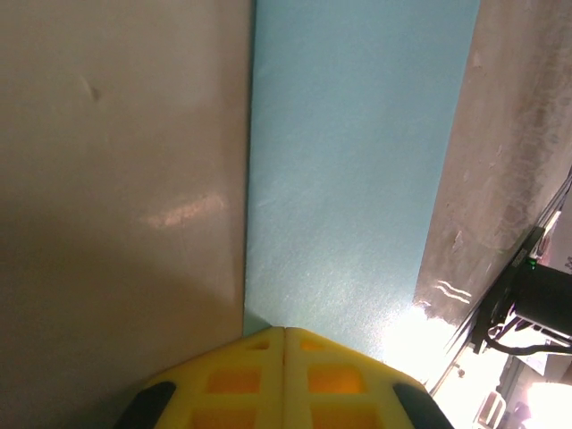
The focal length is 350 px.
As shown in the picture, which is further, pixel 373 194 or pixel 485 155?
pixel 485 155

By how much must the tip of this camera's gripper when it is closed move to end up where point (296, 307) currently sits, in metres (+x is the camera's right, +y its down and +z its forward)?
(0.004, -0.010, 0.002)

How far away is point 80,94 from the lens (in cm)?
4.4

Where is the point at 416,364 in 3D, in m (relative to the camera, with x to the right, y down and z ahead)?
(0.083, 0.089, 0.213)

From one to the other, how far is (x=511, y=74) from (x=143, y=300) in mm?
192

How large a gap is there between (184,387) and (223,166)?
1.60 inches

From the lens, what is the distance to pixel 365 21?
0.078 meters

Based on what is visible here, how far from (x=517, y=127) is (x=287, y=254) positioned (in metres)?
0.197

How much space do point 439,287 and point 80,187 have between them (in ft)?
0.630

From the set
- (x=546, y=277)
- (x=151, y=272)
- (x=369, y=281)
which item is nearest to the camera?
(x=151, y=272)

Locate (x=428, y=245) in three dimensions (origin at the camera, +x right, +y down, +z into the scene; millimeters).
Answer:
(67, 13, 159)

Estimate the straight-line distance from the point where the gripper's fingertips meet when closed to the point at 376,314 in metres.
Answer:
0.060

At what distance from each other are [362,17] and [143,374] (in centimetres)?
8.7

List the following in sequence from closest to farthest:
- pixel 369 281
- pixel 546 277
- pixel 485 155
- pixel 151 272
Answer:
pixel 151 272
pixel 369 281
pixel 485 155
pixel 546 277

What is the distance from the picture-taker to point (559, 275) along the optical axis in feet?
1.167

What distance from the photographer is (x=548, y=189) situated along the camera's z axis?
401 millimetres

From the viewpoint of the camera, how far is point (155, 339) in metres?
0.065

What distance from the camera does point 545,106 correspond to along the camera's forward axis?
24.9 cm

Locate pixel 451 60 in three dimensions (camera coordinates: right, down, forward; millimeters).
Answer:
(57, -52, 116)

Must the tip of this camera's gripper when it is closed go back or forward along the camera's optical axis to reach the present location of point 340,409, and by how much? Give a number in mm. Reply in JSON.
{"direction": "back", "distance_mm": 35}

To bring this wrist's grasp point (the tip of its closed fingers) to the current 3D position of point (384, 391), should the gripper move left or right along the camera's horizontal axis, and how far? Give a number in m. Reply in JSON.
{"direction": "right", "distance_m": 0.018}

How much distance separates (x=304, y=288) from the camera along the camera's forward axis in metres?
0.095

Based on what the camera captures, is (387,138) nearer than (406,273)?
Yes

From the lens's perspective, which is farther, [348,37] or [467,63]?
[467,63]

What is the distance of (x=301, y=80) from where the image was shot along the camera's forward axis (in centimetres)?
7.0

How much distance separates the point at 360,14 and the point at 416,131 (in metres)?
0.049

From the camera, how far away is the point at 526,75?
0.188 meters
